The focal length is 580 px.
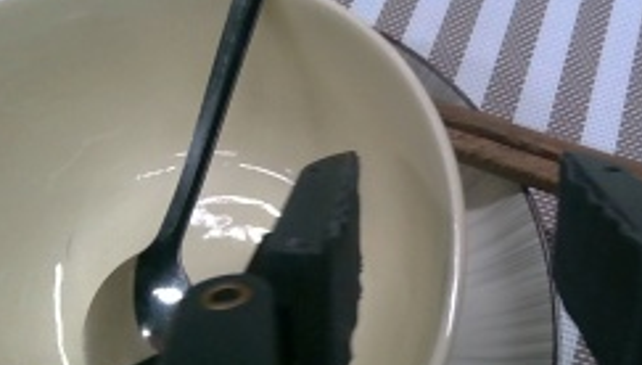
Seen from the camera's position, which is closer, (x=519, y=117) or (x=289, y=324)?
(x=289, y=324)

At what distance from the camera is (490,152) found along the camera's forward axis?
0.14 metres

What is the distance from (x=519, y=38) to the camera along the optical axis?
0.633 ft

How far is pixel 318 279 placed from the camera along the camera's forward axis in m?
0.07

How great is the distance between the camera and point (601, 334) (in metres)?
0.08

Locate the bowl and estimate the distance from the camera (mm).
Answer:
[9, 115], 150 mm

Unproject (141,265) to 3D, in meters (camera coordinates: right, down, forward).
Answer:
(-0.044, 0.021, 0.151)

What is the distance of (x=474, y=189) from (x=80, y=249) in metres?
0.11

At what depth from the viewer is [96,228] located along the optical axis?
0.17 metres

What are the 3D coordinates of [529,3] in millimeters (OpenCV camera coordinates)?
(76, -65, 199)

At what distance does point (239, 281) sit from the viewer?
0.237ft

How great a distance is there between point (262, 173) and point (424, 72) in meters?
0.06

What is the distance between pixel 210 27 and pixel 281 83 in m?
0.02

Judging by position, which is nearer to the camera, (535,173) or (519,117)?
(535,173)

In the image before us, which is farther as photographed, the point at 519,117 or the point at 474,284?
the point at 519,117

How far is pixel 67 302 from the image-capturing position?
165 millimetres

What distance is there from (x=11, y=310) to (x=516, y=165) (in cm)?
13.3

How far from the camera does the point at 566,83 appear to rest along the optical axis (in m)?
0.18
